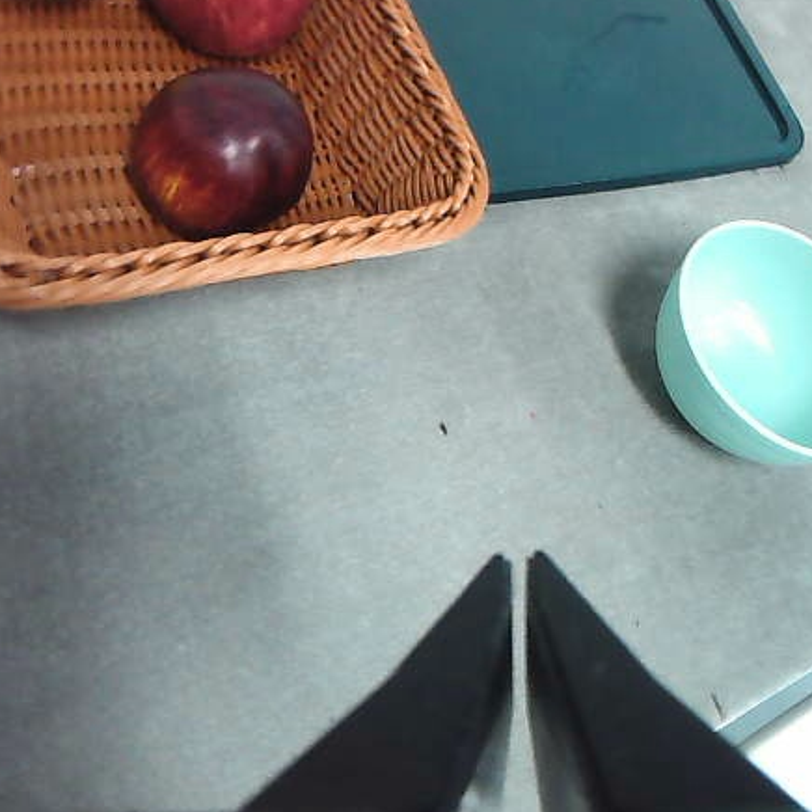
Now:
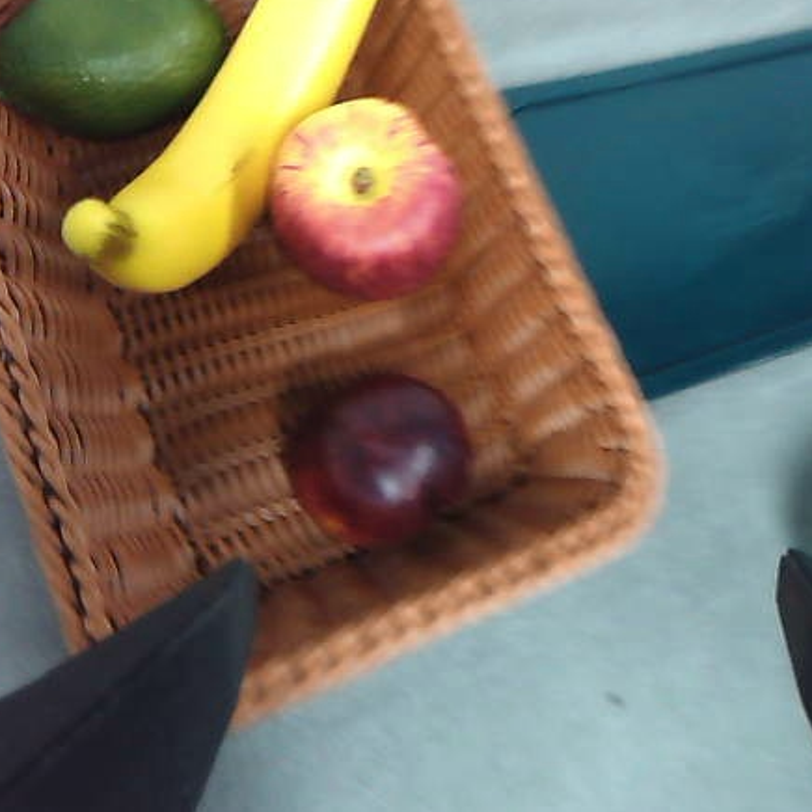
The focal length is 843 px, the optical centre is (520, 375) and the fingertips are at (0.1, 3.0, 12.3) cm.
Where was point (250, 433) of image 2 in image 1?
[97, 146]
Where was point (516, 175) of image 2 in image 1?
out of view
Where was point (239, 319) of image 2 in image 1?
[97, 58]
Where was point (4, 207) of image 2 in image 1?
out of view
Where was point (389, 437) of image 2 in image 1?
[234, 100]
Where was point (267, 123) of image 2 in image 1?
out of view
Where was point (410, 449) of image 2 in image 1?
[255, 120]
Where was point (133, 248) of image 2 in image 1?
out of view
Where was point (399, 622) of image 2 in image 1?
[232, 247]
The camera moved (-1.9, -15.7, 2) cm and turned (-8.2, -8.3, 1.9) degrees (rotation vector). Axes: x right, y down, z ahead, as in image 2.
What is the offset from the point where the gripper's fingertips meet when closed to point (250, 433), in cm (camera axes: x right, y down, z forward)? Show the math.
Same point in image 1: (97, 146)
Lens distortion: small
Corrected for the turn = (97, 146) rotated by (8.2, 8.3, -1.9) degrees = (216, 41)
Disparity in y = 41 - 433 = -392 px
Pixels from centre = 41 - 375 = -334 px
Depth = (focal length · move down - pixels from centre · move ahead) / disparity = (843 · (-15.7) - (-334) · 2) / (-392) = (-13235.1 - (-668)) / (-392) = -12567.1 / (-392) = 32.1 cm
Right of the camera = (x - centre x) · depth / focal length = (250 - 520) · 32.1 / 843 = -10.3 cm
Down from the camera = (y - centre y) · depth / focal length = (433 - 375) · 32.1 / 843 = 2.2 cm
From the fingertips = (right, down, depth) - fingertips = (-10.3, 2.2, 32.1) - (0.1, 3.0, 12.3) = (-10.4, -0.8, 19.8) cm
Between the fingers? no
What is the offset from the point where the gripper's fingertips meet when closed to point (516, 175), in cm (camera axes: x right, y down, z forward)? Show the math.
Same point in image 1: out of view, so can't triangulate
Depth by eye ≈ 32.6 cm
Right of the camera = (x - centre x) · depth / focal length = (516 - 520) · 32.6 / 843 = -0.2 cm
Down from the camera = (y - centre y) · depth / focal length = (175 - 375) · 32.6 / 843 = -7.7 cm
From the fingertips = (right, down, depth) - fingertips = (-0.2, -7.7, 32.6) - (0.1, 3.0, 12.3) = (-0.3, -10.7, 20.3) cm
Between the fingers? no
